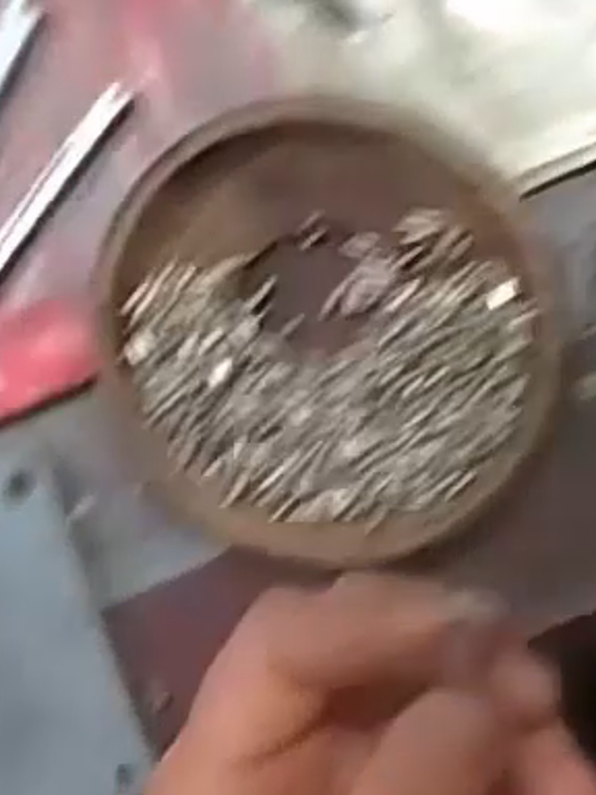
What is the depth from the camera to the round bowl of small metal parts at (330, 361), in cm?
31.0
